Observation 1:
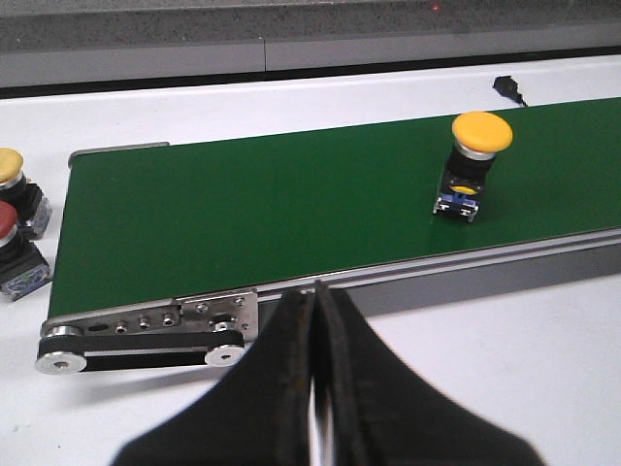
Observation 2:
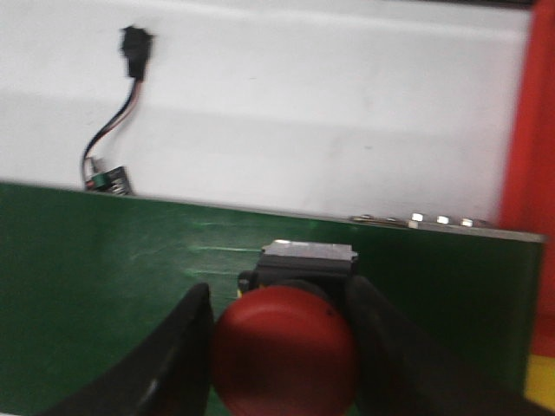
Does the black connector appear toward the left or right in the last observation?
Left
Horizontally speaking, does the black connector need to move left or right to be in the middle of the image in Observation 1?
Left
